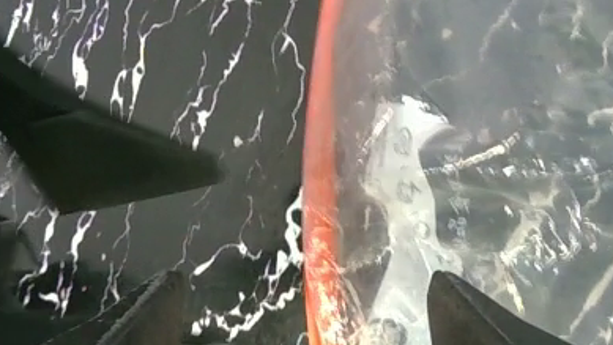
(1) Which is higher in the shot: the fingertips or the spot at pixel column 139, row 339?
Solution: The fingertips
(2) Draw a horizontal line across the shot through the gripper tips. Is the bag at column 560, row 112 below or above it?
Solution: Above
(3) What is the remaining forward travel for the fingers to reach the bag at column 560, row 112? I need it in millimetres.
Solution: 100 mm
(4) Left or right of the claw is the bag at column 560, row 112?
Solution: Right
